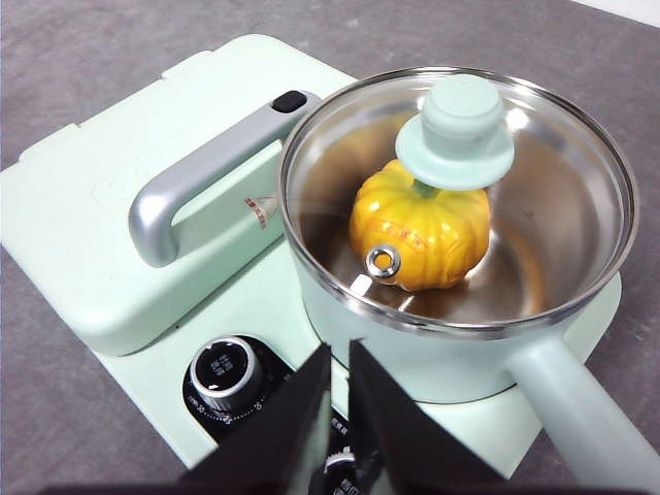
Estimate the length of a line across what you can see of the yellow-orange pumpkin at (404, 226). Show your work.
Physical span ≈ 7.8 cm
Edge pixels: (353, 208), (484, 254)
Apparent span = √((484 − 353)² + (254 − 208)²) = 139 px
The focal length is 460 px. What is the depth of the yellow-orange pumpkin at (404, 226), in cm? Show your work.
Depth = focal length × physical span ÷ apparent span = 460 × 7.8 ÷ 139 = 25.8 cm
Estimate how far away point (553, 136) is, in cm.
23.2
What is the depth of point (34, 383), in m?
0.32
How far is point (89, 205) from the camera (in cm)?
28.7
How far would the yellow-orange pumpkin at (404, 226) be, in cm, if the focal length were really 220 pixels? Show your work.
Depth = focal length × physical span ÷ apparent span = 220 × 7.8 ÷ 139 = 12.3 cm
